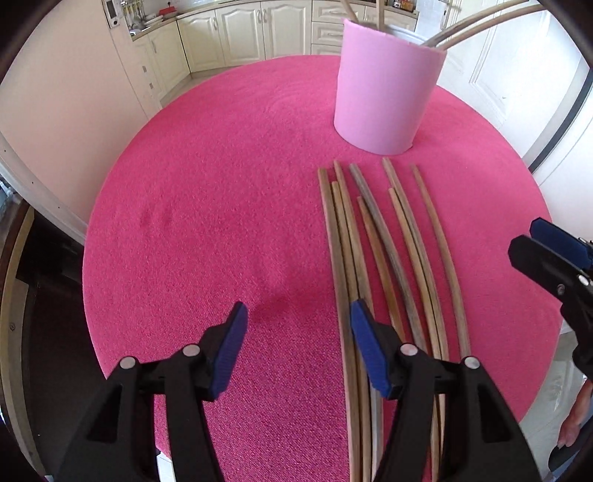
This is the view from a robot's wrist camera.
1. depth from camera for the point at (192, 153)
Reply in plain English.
It's roughly 18.7cm from the lens.
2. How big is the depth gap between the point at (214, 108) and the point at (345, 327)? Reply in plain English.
It's 9.7cm deeper.
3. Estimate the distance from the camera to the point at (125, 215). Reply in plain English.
Roughly 15.9cm from the viewpoint.
